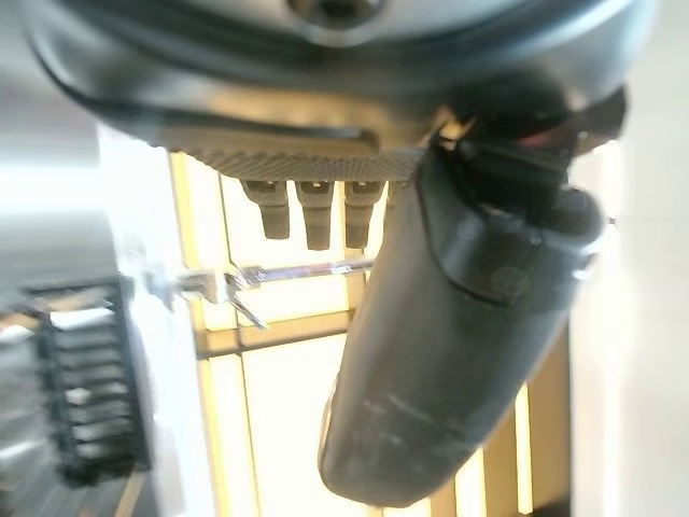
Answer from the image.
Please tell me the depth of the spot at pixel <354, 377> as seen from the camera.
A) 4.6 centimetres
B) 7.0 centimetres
B
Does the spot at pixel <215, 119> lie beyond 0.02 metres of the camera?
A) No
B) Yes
B
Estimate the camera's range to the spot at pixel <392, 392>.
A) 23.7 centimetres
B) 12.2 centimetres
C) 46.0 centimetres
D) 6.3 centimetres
D
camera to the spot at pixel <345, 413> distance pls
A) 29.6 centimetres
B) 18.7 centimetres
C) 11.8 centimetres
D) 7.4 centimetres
D
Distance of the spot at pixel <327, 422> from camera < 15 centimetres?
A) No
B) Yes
B
